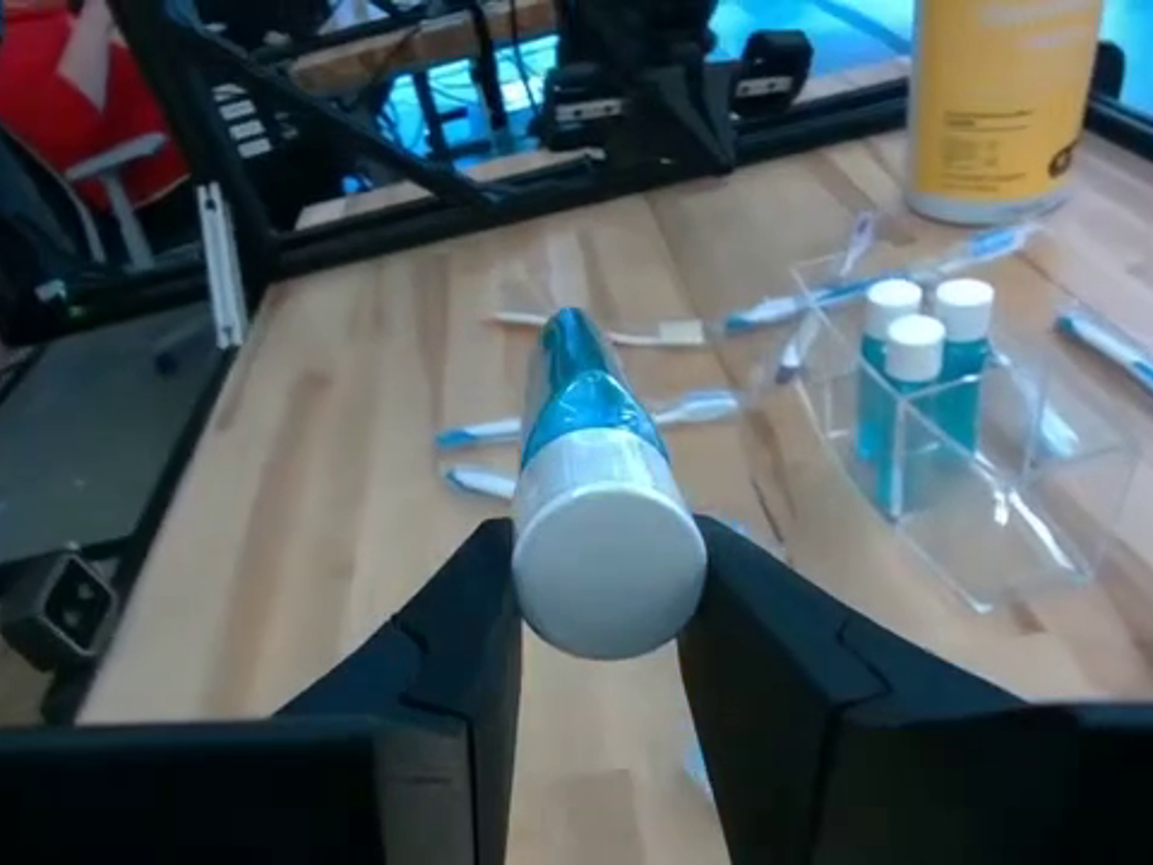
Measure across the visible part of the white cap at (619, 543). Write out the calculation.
Real size ~ 2.1 cm
Edges: (517, 543), (702, 543)
Size in the image = 702 - 517 = 185 px
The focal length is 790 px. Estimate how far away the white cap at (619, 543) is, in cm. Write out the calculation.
Distance from the camera = focal length * real size / size in the image = 790 * 2.1 / 185 = 9.0 cm
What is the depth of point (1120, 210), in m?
0.527
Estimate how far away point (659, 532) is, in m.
0.088
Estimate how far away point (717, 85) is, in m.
0.540
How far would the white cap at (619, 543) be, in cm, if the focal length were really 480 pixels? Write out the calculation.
Distance from the camera = focal length * real size / size in the image = 480 * 2.1 / 185 = 5.4 cm
